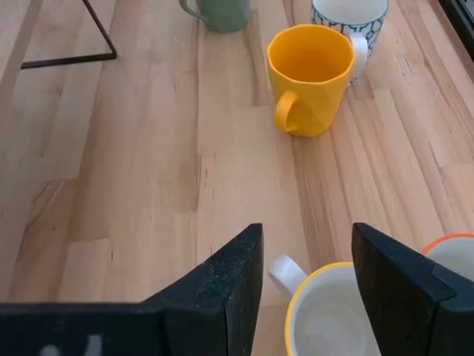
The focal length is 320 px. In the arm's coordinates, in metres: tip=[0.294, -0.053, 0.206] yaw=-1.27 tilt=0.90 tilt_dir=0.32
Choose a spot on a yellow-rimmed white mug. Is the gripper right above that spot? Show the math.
Yellow-rimmed white mug: pixel (328, 325)
Spot straight below the gripper: (303, 298)
Offset right in the image ≈ 0.024 m
Offset up in the image ≈ -0.007 m
Image right, in the arm's axes = (cos(yaw), sin(yaw)) = (cos(-1.27), sin(-1.27)) = (0.296, -0.955)
Image up, in the arm's axes = (-sin(yaw), cos(yaw)) = (0.955, 0.296)
Move = offset right × image right + offset up × image up = 0.024 × (0.296, -0.955) + (-0.007) × (0.955, 0.296) = (0.000, -0.025) m
New position = tip + move = (0.294, -0.053) + (0.000, -0.025) = (0.294, -0.078) m
Length of the move = √(0.000² + (-0.025)²) = 0.025 m
Lined up (within 0.02 m)? 0.025 ≥ 0.02, so no
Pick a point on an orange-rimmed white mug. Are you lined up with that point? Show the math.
Orange-rimmed white mug: pixel (471, 253)
Spot straight below the gripper: (303, 298)
Offset right in the image ≈ 0.121 m
Offset up in the image ≈ 0.033 m
Image right, in the arm's axes = (cos(yaw), sin(yaw)) = (cos(-1.27), sin(-1.27)) = (0.296, -0.955)
Image up, in the arm's axes = (-sin(yaw), cos(yaw)) = (0.955, 0.296)
Move = offset right × image right + offset up × image up = 0.121 × (0.296, -0.955) + 0.033 × (0.955, 0.296) = (0.067, -0.106) m
New position = tip + move = (0.294, -0.053) + (0.067, -0.106) = (0.361, -0.159) m
Length of the move = √(0.067² + (-0.106)²) = 0.125 m
Lined up (within 0.02 m)? 0.125 ≥ 0.02, so no
